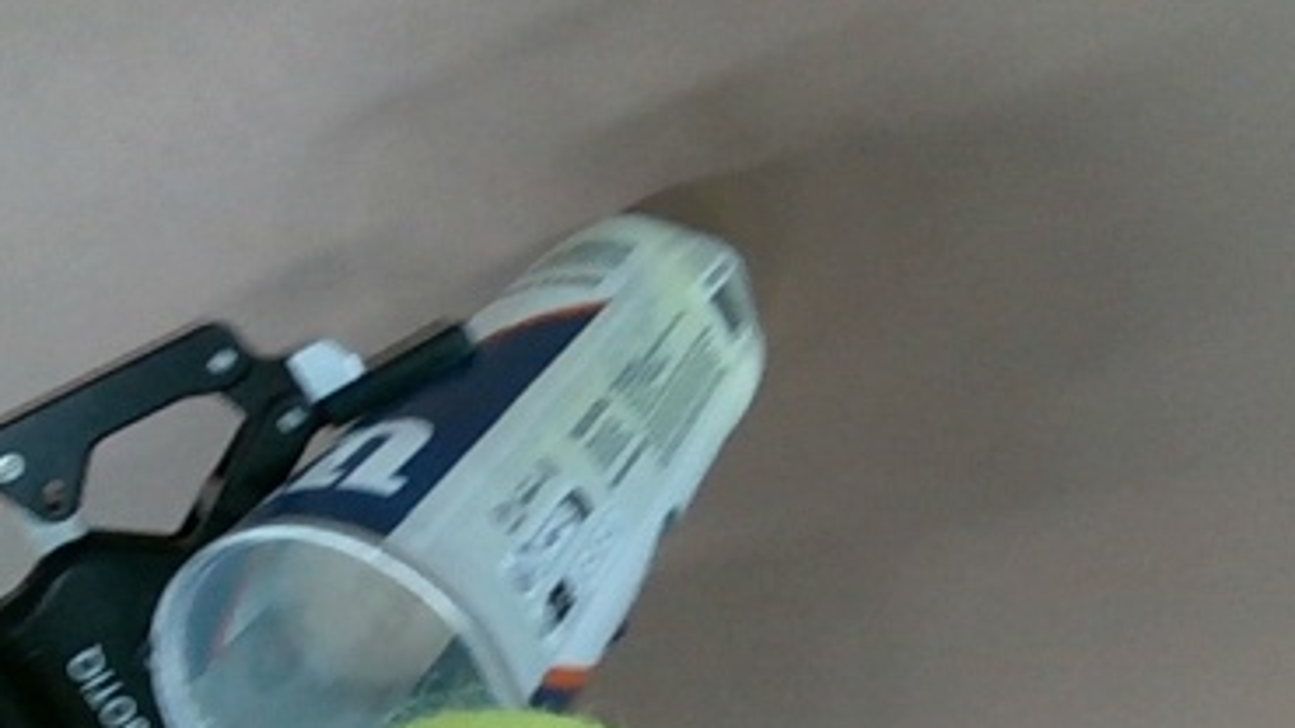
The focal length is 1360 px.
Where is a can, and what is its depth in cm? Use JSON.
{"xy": [456, 558], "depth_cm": 22.9}
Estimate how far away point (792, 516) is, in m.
0.42
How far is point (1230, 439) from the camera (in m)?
0.37
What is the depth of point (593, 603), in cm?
25.9
